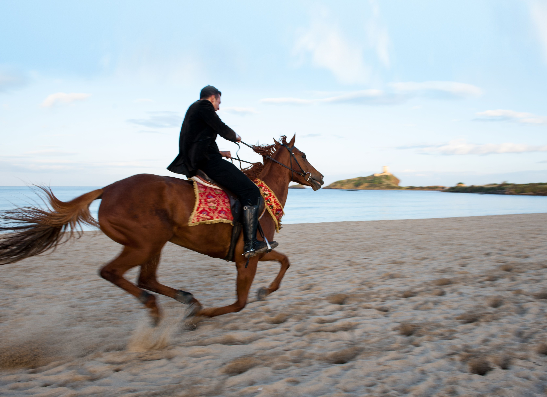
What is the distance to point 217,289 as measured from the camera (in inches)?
227

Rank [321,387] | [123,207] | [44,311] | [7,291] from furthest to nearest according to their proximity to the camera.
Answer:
[7,291], [44,311], [123,207], [321,387]

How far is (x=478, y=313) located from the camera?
4.12m

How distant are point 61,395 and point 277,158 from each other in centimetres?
334

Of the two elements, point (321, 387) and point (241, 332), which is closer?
point (321, 387)

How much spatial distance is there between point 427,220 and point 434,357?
15605 millimetres

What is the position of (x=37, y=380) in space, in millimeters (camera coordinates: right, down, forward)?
(-1806, 1388, 2816)

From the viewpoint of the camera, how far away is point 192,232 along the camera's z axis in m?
3.87

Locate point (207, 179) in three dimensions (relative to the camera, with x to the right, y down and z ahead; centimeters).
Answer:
(-73, -21, 406)

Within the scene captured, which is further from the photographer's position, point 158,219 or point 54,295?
point 54,295

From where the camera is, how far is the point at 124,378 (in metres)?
2.83

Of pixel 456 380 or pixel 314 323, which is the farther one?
pixel 314 323

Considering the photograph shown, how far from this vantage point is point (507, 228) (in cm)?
1256

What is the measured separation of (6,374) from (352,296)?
3.78 m

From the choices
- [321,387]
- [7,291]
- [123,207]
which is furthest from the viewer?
[7,291]

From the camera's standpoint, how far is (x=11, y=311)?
4633 mm

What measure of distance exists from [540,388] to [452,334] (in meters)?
1.01

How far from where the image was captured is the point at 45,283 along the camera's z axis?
6.14 metres

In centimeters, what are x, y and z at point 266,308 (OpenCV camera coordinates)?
(-9, 138, 464)

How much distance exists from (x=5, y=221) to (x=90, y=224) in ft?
2.55

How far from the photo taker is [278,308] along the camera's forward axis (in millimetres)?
4574

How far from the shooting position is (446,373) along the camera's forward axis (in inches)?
111

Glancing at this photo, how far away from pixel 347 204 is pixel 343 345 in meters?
40.1
